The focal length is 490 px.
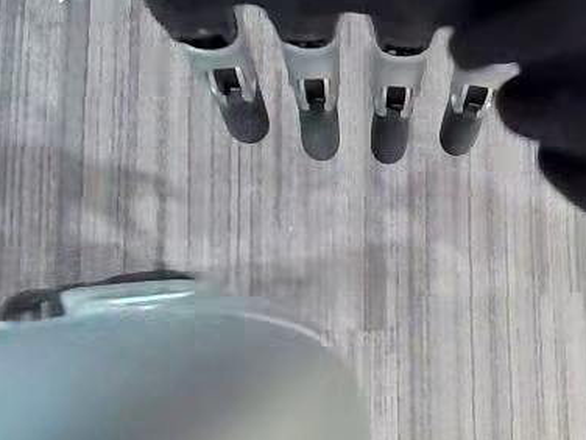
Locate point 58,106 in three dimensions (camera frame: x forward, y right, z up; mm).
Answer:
(556, -232, 113)

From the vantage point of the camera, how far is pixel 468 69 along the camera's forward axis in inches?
2.80

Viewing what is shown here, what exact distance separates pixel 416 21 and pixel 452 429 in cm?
59.3

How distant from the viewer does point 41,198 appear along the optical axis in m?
0.549

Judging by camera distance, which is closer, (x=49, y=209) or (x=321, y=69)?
(x=321, y=69)

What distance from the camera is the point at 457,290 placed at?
57.4 cm

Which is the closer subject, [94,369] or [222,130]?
[94,369]

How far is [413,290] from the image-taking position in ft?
1.868

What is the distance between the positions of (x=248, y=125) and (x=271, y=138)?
0.405m

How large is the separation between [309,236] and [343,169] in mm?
88

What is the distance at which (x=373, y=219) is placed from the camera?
57.2 centimetres

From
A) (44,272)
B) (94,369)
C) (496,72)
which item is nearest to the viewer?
(496,72)

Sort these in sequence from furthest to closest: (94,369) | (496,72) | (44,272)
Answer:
1. (44,272)
2. (94,369)
3. (496,72)

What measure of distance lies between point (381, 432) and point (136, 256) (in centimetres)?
33.8

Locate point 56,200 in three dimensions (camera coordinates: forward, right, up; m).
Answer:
(0.550, -0.234, 0.018)

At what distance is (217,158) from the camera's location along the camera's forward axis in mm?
565

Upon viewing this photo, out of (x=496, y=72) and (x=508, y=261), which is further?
(x=508, y=261)

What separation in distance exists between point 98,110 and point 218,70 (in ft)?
1.513

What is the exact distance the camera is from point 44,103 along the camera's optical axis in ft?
1.822

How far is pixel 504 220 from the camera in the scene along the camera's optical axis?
1.920ft

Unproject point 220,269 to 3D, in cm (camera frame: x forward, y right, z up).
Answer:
(55.7, -7.7, -5.5)

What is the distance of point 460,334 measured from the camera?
570 millimetres

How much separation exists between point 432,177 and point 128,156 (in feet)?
1.112
